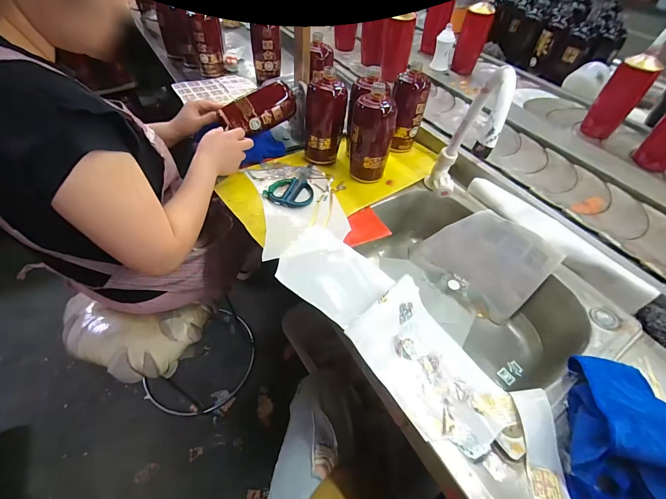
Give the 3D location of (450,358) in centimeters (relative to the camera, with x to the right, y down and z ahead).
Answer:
(17.1, 15.8, 46.0)

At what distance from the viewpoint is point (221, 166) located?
596 mm

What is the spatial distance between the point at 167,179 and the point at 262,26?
2.006 ft

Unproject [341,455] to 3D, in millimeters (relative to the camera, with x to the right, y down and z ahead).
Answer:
(15, 357, 548)

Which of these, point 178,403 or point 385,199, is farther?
point 178,403

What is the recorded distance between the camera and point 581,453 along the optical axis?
0.368 metres

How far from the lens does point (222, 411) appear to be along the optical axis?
1.034 meters

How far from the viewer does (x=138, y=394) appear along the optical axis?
1045 millimetres

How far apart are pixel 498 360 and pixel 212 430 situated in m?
0.880

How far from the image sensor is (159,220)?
0.467 metres

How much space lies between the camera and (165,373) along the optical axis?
71.0 centimetres

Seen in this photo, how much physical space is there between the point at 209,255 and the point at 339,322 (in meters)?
0.375

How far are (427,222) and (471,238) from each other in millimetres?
107

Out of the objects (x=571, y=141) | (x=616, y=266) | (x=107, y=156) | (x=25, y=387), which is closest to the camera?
(x=107, y=156)

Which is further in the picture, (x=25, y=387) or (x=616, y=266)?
(x=25, y=387)

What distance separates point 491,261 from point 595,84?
2.319 ft

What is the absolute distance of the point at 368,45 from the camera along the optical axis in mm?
1037

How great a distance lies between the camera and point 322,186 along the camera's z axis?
26.47 inches

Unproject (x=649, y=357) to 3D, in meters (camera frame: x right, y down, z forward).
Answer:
(0.490, 0.168, 0.491)

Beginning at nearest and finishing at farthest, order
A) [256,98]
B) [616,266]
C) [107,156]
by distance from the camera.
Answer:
[107,156], [616,266], [256,98]

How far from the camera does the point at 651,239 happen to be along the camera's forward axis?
24.23 inches

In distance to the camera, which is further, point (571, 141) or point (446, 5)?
point (446, 5)

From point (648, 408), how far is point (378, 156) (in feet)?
1.811
